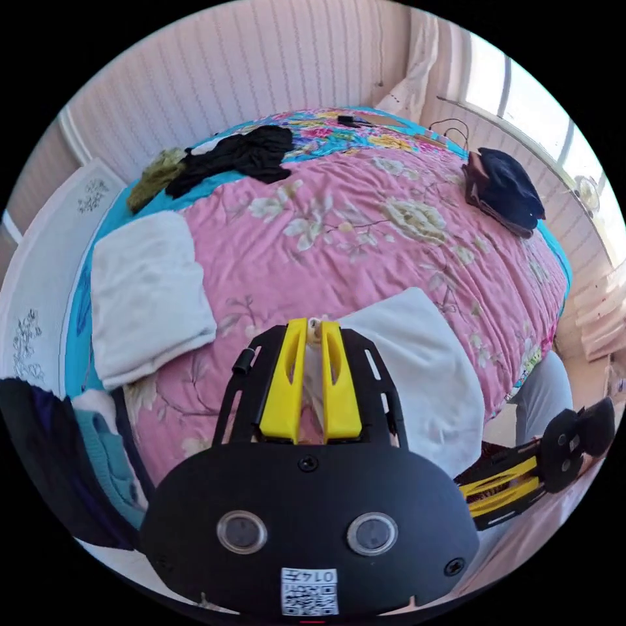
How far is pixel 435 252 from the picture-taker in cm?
34.8

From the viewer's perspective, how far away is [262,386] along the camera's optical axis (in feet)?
0.247

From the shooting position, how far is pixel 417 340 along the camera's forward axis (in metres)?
0.268

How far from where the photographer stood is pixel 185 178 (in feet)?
1.618

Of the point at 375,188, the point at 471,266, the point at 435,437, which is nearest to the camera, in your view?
the point at 435,437

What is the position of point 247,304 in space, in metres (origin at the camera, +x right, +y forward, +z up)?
(-0.123, 0.316, 0.029)

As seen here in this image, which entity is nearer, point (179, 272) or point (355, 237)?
point (179, 272)

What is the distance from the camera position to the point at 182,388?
0.266 metres

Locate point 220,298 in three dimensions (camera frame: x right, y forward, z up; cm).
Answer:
(-18.4, 32.2, 4.2)

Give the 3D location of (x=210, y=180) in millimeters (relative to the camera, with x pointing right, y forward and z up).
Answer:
(-400, 507, 532)

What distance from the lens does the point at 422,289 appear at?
1.034ft

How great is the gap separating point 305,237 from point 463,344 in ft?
1.257

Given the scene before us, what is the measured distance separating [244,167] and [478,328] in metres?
0.834

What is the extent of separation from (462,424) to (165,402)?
1.751ft

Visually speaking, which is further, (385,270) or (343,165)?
(343,165)

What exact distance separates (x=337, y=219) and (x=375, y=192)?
0.162 metres

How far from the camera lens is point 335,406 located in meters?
0.069

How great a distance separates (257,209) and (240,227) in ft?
0.231

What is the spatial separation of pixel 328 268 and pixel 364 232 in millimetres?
133

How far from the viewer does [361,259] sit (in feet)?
1.142

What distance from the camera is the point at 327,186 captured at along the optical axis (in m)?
0.417

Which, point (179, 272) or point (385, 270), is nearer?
point (179, 272)

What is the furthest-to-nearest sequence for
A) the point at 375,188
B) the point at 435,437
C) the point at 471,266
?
the point at 375,188
the point at 471,266
the point at 435,437
